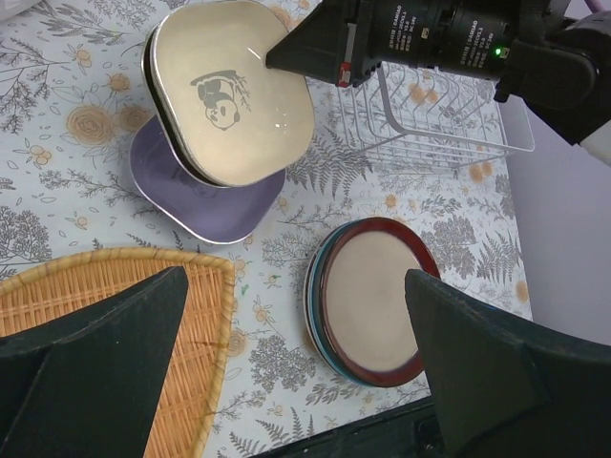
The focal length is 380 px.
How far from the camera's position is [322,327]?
1.331 ft

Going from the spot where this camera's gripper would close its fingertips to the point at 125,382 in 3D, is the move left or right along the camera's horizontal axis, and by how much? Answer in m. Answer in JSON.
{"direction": "left", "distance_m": 0.045}

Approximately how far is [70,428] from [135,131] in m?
0.351

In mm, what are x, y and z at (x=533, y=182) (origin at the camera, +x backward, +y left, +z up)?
(-734, -466, 99)

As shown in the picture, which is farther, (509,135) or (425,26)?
(509,135)

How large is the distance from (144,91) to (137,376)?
0.355m

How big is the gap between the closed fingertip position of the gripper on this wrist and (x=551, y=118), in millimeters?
223

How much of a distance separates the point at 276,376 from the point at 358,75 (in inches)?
12.31

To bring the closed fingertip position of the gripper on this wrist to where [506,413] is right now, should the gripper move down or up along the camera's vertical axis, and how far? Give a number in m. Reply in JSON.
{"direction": "down", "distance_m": 0.020}

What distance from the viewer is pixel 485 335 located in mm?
87

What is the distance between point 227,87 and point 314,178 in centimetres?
17.7

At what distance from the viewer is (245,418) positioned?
15.09 inches

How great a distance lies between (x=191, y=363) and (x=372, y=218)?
265 millimetres

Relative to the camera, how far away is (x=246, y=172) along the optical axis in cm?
33.8

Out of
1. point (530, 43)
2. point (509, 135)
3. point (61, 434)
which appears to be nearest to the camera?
point (61, 434)

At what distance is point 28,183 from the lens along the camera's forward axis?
0.319m

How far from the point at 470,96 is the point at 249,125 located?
1.774 feet

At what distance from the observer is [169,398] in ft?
1.087

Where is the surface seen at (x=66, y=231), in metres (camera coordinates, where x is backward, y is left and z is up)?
(-0.328, 0.205, 0.001)

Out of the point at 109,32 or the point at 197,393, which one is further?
the point at 109,32

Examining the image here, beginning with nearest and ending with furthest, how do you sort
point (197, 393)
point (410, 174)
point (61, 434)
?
1. point (61, 434)
2. point (197, 393)
3. point (410, 174)

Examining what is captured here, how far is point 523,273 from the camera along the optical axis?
0.707m

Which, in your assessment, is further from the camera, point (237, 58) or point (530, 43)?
point (237, 58)

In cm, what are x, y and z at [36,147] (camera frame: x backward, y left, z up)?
(-32.7, 23.1, 7.5)

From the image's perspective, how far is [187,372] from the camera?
1.121 ft

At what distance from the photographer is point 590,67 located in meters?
0.217

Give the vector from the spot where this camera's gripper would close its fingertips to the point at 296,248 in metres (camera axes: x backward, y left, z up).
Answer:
(-0.300, 0.001, -0.001)
